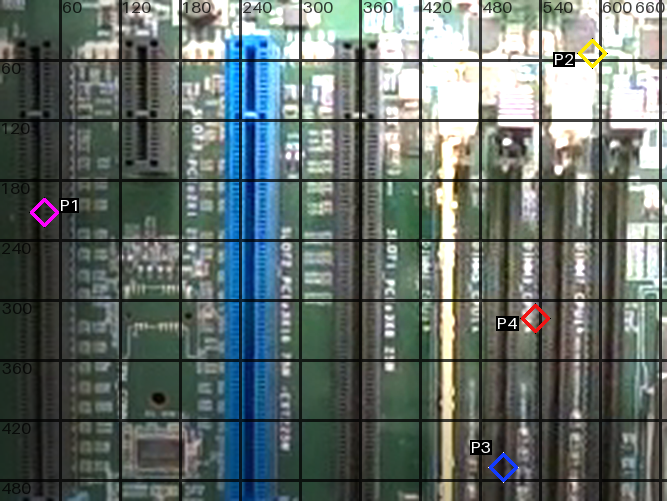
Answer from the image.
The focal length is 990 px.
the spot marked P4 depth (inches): 8
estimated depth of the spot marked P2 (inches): 7
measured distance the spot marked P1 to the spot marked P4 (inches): 4
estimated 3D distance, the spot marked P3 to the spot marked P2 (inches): 3
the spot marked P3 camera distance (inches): 8
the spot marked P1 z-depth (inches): 7
